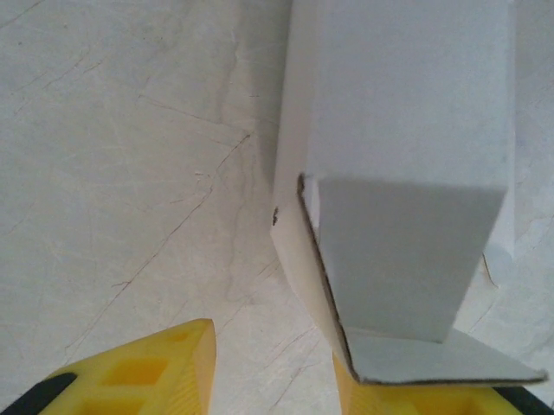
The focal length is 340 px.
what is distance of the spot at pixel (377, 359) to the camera 2.7 in
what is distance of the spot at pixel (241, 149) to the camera 7.3 in
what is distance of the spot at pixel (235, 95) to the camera 7.3 in
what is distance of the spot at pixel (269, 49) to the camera 7.7 in
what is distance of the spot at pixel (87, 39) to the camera 6.4 in
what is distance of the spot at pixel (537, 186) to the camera 10.2 in
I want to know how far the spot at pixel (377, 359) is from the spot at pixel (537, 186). 10.5 in
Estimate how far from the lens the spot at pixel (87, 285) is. 6.1 in
